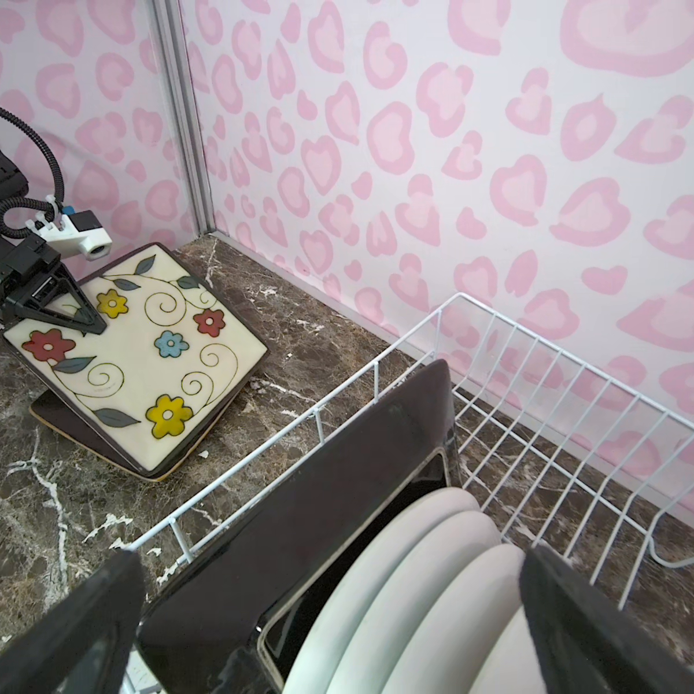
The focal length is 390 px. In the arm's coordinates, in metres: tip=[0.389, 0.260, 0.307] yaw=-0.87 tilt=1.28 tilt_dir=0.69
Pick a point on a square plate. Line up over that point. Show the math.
Square plate: at (318, 510)
Spot straight below the gripper: (322, 673)
Gap right in the picture ~ -0.004 m
Gap up in the picture ~ 0.054 m
Picture right, in the arm's axes = (cos(yaw), sin(yaw)) = (cos(-0.87), sin(-0.87)) = (0.645, -0.764)
Picture up, in the arm's axes = (-sin(yaw), cos(yaw)) = (0.764, 0.645)
Move = gap right * picture right + gap up * picture up = -0.004 * (0.645, -0.764) + 0.054 * (0.764, 0.645) = (0.039, 0.038) m
Goal = tip + move = (0.389, 0.260) + (0.039, 0.038) = (0.428, 0.298) m
Distance to move = sqrt(0.039**2 + 0.038**2) = 0.054 m
Lined up before the move (within 0.02 m)? 0.054 >= 0.02, so no
